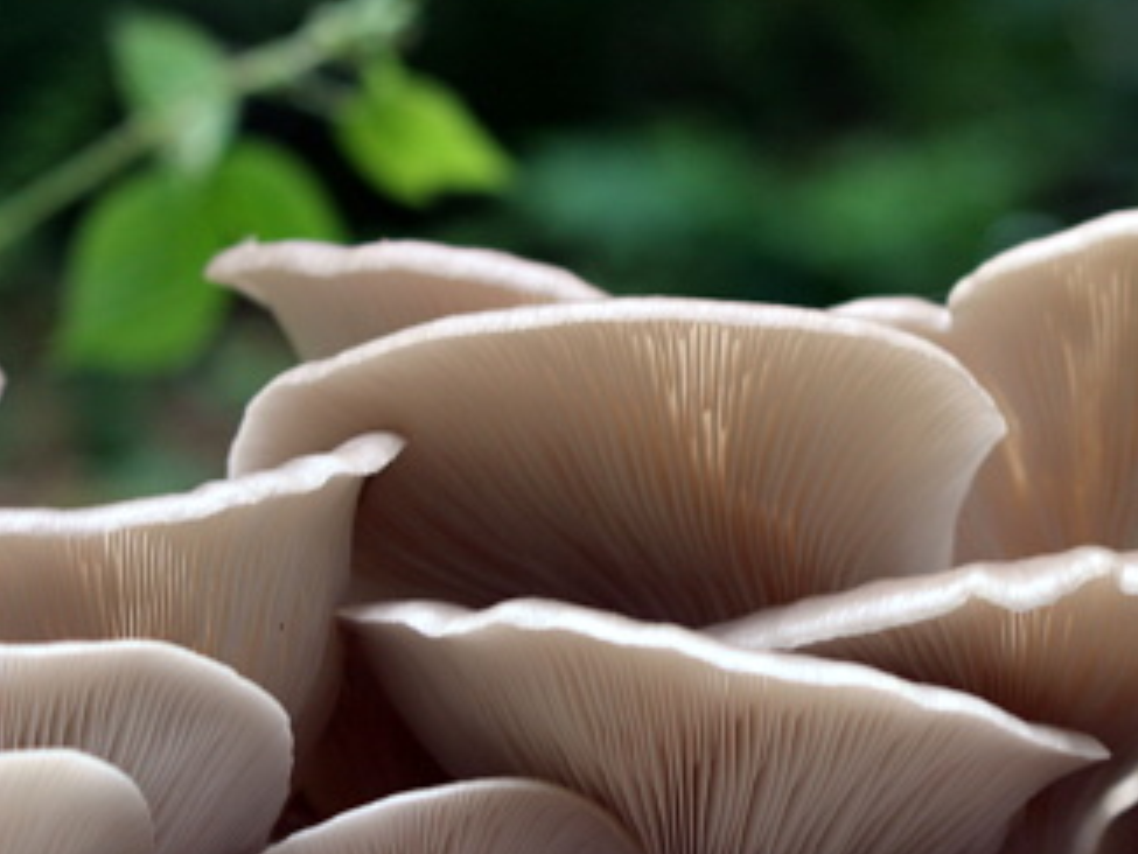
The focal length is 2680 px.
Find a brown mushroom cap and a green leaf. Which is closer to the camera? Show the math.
Brown mushroom cap: at (646, 456), depth ≈ 27.4 cm
Green leaf: at (173, 253), depth ≈ 40.4 cm
Comparison: 27.4 < 40.4
Closer to the camera: brown mushroom cap
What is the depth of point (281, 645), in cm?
26.6
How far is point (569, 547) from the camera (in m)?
0.285
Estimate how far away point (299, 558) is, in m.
0.264
